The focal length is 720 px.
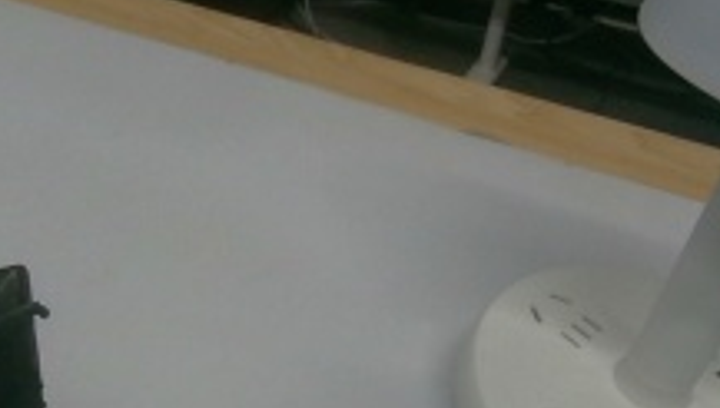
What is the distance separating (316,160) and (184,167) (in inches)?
2.58

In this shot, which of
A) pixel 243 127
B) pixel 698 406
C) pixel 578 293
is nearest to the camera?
pixel 698 406

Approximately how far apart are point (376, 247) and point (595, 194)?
12.6 centimetres

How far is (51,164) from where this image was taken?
1.093ft

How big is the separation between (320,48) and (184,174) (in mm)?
187

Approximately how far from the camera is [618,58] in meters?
1.795

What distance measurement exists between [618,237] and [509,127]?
0.122m

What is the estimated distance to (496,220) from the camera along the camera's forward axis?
0.343 metres

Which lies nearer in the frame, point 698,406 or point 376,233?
point 698,406

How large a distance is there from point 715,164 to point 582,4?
4.894 ft

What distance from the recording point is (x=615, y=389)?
0.762ft

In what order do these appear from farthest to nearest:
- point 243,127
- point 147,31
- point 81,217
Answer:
point 147,31, point 243,127, point 81,217

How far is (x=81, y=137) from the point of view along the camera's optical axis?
353mm

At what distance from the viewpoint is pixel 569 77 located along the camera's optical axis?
5.545 feet

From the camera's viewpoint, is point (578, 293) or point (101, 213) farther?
point (101, 213)

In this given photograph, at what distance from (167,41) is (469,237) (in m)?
0.262

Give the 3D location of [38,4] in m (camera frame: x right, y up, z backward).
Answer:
(-0.224, 0.138, -0.496)

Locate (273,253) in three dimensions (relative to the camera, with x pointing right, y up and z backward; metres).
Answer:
(-0.037, -0.021, -0.305)

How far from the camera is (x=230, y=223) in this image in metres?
0.317

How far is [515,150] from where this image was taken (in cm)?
39.3

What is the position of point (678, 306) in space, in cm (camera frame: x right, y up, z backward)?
(9.1, -3.0, -21.1)

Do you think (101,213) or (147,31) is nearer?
(101,213)

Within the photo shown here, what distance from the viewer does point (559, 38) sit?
1.817 m
